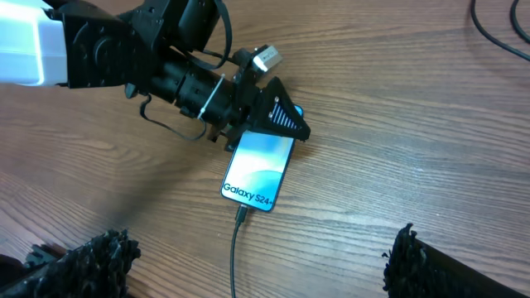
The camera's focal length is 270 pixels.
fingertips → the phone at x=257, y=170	27 cm
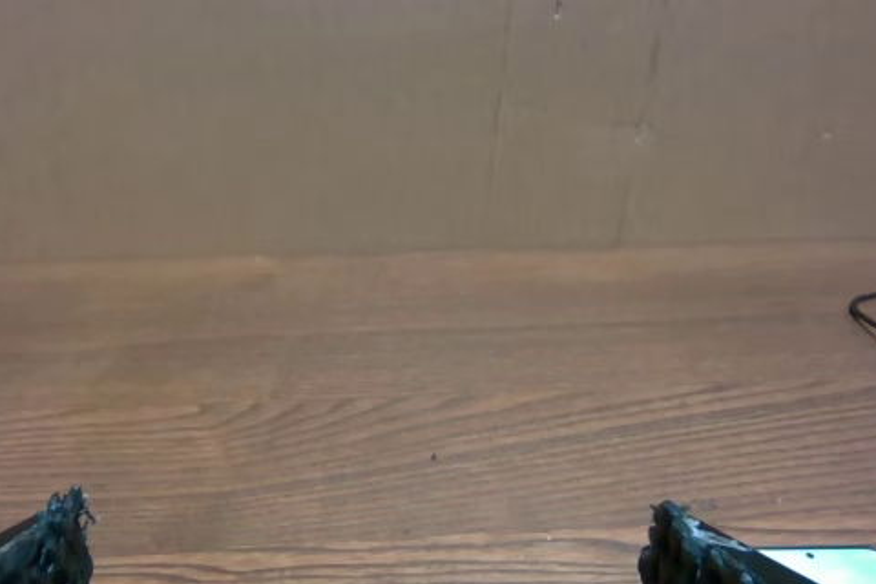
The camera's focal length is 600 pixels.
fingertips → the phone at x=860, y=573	30 cm
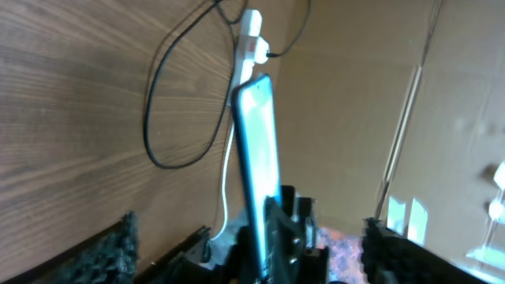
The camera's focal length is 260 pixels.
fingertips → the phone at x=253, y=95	11 cm
